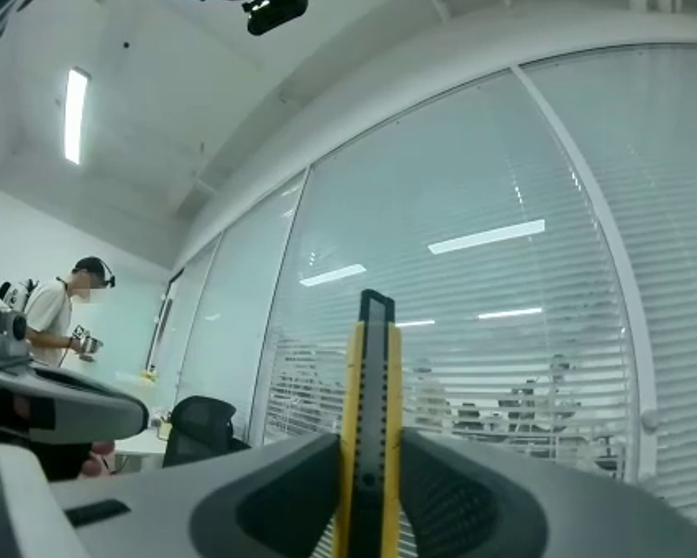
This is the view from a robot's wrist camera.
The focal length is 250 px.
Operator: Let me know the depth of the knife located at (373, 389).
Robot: Approx. 109 millimetres.
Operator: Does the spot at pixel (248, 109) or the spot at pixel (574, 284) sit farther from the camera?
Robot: The spot at pixel (248, 109).
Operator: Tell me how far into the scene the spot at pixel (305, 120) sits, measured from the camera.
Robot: Approx. 1768 millimetres.
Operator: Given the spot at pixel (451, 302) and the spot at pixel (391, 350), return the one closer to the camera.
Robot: The spot at pixel (391, 350).
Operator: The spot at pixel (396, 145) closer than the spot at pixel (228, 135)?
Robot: Yes.
